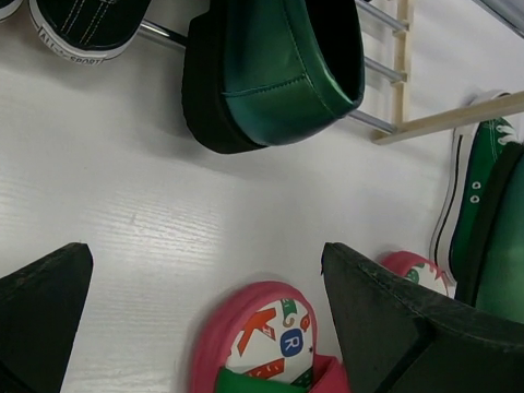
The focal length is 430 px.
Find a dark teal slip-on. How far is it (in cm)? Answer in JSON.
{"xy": [274, 71], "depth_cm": 24.5}
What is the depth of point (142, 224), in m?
0.314
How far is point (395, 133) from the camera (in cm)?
42.8
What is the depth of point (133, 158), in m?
0.315
